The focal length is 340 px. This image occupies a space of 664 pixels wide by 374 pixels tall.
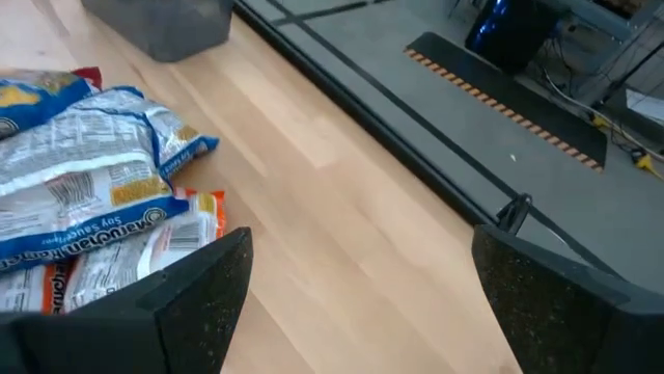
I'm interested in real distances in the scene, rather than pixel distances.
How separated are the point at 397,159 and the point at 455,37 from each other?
2589 mm

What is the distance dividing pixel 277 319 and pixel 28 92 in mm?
265

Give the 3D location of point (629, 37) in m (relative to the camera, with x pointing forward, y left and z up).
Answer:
(2.225, -1.982, 0.977)

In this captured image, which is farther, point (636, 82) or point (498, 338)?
point (636, 82)

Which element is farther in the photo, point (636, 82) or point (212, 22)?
point (636, 82)

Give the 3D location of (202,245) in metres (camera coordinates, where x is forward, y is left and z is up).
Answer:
(0.253, 0.097, -0.046)

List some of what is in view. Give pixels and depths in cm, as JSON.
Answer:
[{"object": "blue packet", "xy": [79, 170], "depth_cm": 23.2}]

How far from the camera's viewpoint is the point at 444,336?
30.6 cm

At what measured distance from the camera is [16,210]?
0.731 feet

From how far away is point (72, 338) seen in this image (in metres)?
0.040

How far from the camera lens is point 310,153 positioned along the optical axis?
0.400 m

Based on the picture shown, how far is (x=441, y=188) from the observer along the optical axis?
40.3 centimetres

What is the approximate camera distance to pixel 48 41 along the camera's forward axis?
0.406 meters

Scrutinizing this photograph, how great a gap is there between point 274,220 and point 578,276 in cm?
28.7

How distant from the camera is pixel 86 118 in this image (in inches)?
10.02

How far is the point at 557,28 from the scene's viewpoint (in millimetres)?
2499

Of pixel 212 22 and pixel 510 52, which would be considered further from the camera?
pixel 510 52

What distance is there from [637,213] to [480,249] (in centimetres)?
243.2
